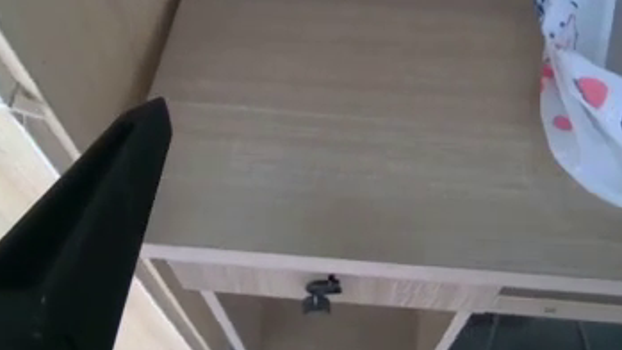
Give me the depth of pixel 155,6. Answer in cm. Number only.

53.6

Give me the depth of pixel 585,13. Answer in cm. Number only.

46.4

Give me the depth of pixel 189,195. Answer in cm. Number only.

45.7

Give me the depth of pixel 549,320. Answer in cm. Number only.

108.2

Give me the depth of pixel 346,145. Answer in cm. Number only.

47.6

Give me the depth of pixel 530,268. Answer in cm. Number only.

42.1

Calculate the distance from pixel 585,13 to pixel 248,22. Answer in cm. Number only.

29.0

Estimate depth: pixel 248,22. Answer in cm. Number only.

54.6

